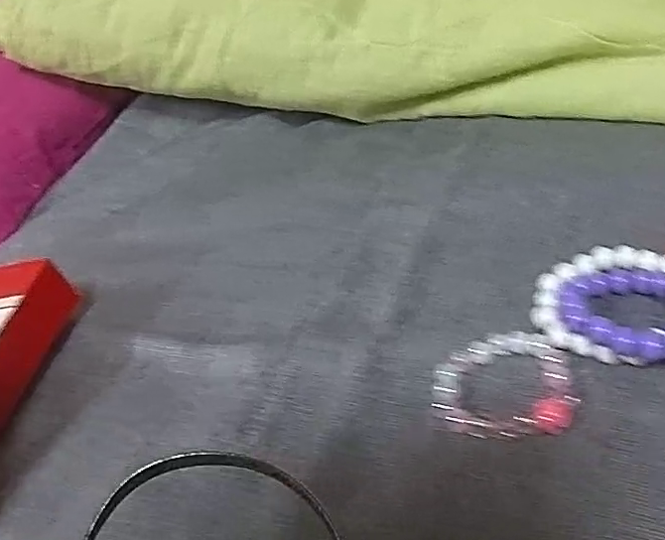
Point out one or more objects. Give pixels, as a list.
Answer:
- thin black open bangle (173, 496)

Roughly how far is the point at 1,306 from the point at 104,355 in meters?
0.117

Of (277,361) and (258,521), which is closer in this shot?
(258,521)

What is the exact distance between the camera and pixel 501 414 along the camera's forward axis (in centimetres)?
19.1

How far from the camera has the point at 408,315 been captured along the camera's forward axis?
24.4 cm

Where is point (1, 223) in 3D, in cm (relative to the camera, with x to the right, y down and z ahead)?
(-28.1, -5.2, 47.2)

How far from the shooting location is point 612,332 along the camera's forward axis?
18.5 cm

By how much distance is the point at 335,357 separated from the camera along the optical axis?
0.237 metres

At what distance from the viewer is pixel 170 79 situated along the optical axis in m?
0.444

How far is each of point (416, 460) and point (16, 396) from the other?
20.1cm

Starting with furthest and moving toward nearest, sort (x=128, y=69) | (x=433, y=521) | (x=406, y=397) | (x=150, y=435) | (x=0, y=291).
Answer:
(x=128, y=69)
(x=0, y=291)
(x=150, y=435)
(x=406, y=397)
(x=433, y=521)

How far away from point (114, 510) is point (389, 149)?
255 millimetres

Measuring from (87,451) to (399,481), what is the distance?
5.40 inches

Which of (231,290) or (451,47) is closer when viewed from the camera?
(231,290)

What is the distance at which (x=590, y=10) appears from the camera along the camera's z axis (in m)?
0.333

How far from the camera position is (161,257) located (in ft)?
1.133

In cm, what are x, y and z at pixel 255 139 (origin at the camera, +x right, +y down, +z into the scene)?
(-5.4, -9.5, 43.3)

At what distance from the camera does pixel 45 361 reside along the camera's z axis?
0.299m
